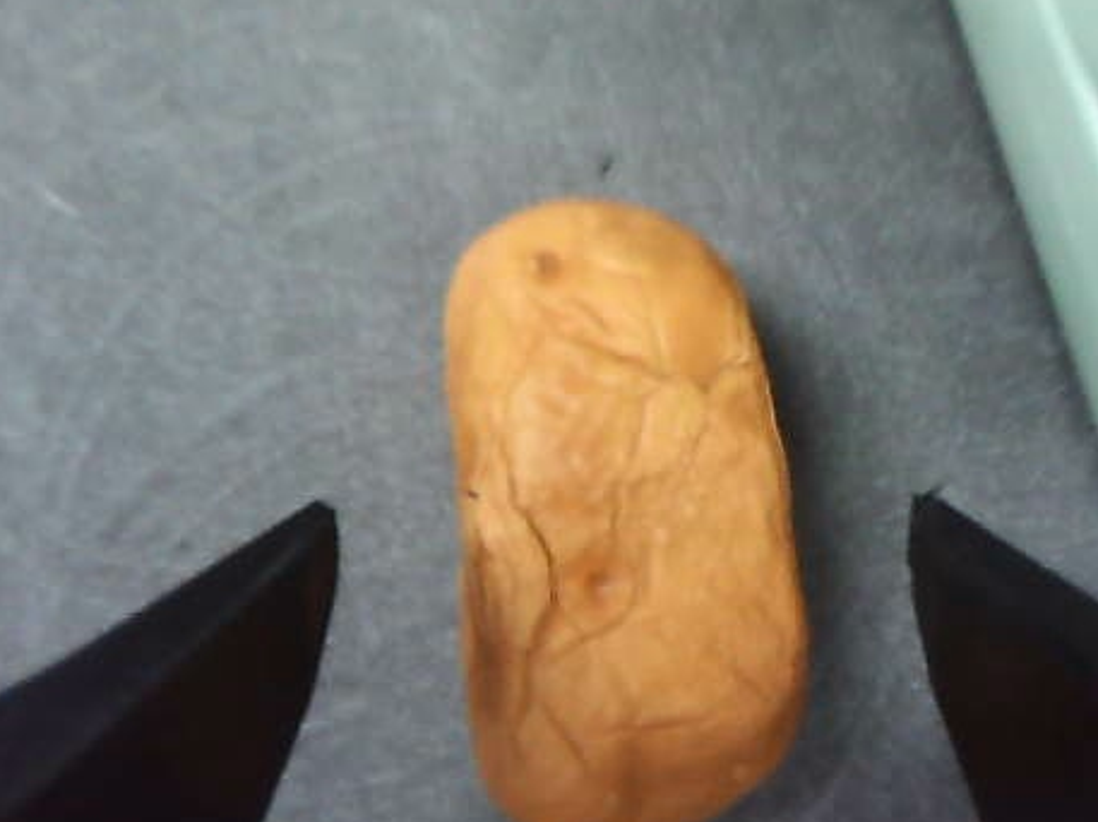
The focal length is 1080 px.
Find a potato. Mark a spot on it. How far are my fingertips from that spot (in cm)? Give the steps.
Where the fingertips would meet: pixel (631, 535), depth ≈ 12.3 cm
Potato: pixel (623, 517), depth ≈ 14.4 cm
Forward = object depth − fingertip depth = 14.4 − 12.3 = 2.1 cm
Right of the fingertips ≈ -0.1 cm
Down from the fingertips ≈ 0.3 cm
Total distance = √(forward² + right² + down²) = √(2.1² + (-0.1)² + 0.3²) = 2.1 cm
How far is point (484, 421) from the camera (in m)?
0.15
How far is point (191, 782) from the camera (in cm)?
8.9
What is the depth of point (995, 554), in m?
0.10
